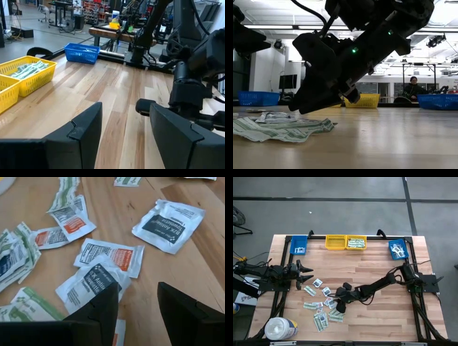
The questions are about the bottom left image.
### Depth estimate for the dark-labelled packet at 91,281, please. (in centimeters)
13.4 cm

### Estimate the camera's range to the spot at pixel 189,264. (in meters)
0.117 m

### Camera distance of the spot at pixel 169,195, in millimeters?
159 mm

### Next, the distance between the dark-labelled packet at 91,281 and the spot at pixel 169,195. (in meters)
0.122 m

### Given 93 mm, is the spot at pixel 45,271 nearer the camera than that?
no

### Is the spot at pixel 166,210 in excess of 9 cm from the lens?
yes

